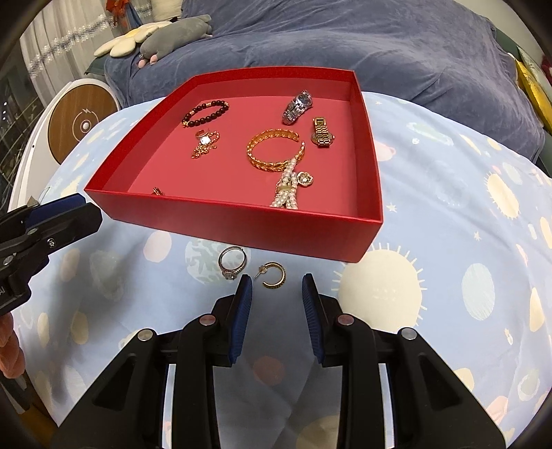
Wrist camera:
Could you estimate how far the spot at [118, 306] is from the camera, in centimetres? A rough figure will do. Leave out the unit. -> 13
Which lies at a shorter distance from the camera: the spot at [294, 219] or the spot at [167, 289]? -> spot at [294, 219]
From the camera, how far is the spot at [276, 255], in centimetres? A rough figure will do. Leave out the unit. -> 14
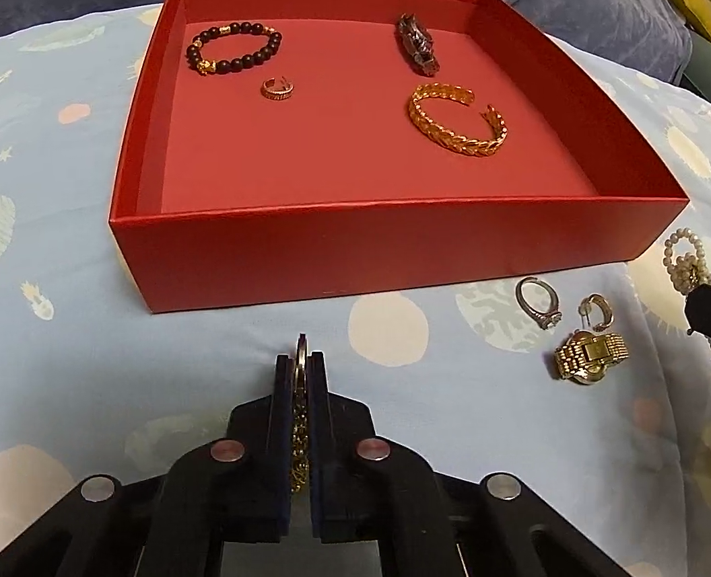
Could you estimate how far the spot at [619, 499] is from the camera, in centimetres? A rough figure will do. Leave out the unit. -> 13
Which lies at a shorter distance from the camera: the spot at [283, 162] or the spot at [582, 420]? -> spot at [582, 420]
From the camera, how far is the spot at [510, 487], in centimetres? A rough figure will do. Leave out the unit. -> 7
